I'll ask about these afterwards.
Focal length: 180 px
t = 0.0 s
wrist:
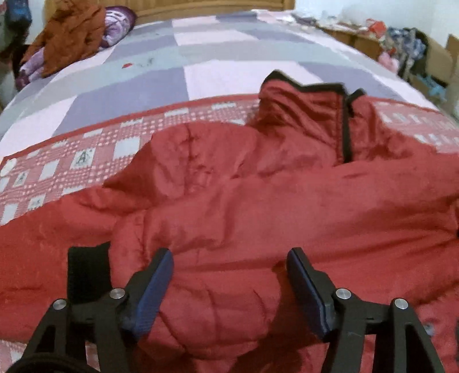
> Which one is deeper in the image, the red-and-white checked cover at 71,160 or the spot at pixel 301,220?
the red-and-white checked cover at 71,160
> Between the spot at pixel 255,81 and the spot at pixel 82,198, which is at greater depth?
the spot at pixel 255,81
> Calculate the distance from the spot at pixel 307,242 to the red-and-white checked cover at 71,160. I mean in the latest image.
10.6 inches
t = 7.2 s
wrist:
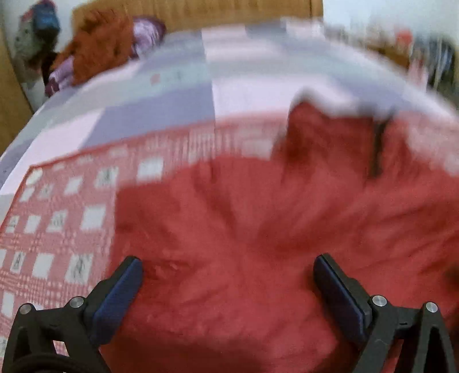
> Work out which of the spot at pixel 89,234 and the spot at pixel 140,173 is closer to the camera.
the spot at pixel 89,234
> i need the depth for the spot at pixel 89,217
6.4 inches
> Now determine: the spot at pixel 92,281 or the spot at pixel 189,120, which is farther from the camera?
the spot at pixel 189,120
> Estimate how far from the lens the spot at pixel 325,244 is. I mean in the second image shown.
4.9 inches
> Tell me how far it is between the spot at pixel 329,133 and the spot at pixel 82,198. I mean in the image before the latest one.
9.8 inches
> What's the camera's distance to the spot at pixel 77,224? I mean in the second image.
6.2 inches
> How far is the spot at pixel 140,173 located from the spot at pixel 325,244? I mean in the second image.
7.8 inches
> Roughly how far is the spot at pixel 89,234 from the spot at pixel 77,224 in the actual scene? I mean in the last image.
1.2 inches
